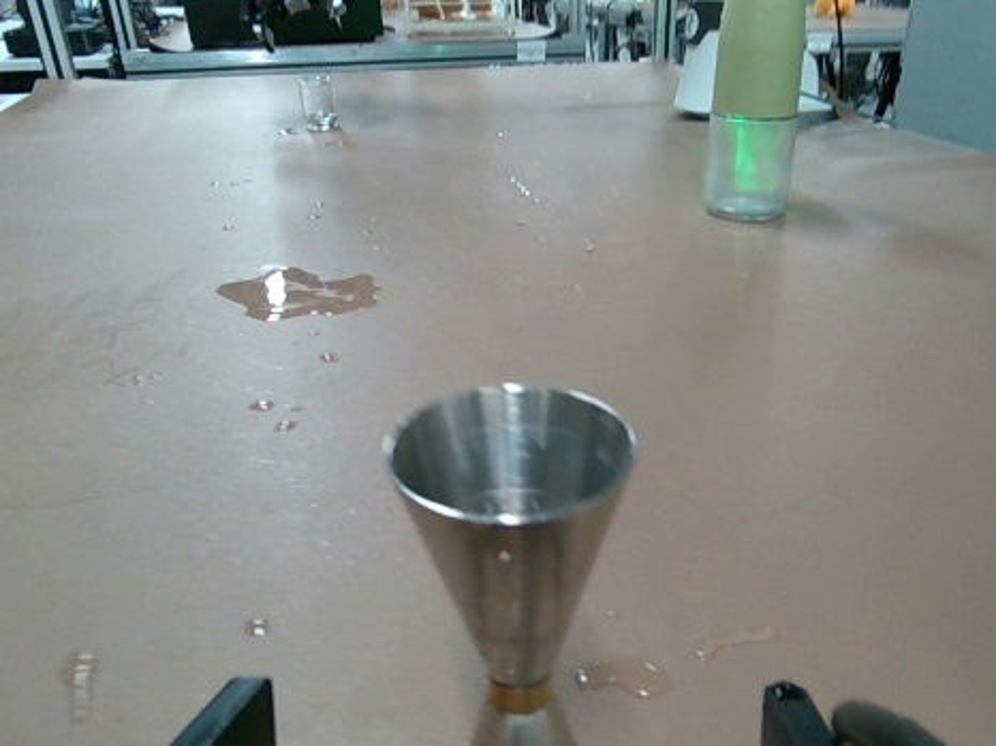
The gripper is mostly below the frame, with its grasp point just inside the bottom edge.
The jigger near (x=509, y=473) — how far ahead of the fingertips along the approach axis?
1.5 centimeters.

